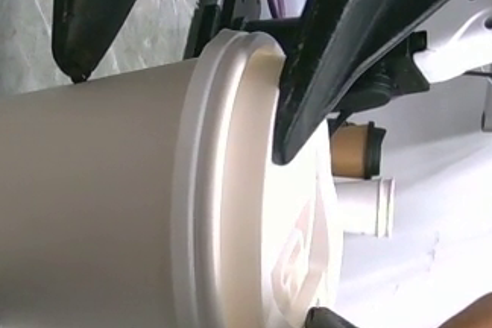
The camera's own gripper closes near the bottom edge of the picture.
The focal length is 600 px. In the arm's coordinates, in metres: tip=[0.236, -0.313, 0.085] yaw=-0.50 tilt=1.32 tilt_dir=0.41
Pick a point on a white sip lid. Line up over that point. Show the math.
White sip lid: pixel (263, 246)
Spot straight below the gripper: (141, 317)
Offset right in the image ≈ -0.019 m, after correcting for the viewing angle (in raw pixels, the point is right of the landing spot)
Offset up in the image ≈ 0.019 m
Image right, in the arm's axes = (cos(yaw), sin(yaw)) = (cos(-0.50), sin(-0.50)) = (0.878, -0.479)
Image up, in the arm's axes = (-sin(yaw), cos(yaw)) = (0.479, 0.878)
Move = offset right × image right + offset up × image up = -0.019 × (0.878, -0.479) + 0.019 × (0.479, 0.878) = (-0.008, 0.026) m
Target = tip + move = (0.236, -0.313) + (-0.008, 0.026) = (0.228, -0.287) m
Length of the move = √((-0.008)² + 0.026²) = 0.027 m
Lined up to begin with (within 0.02 m)? 0.027 ≥ 0.02, so no
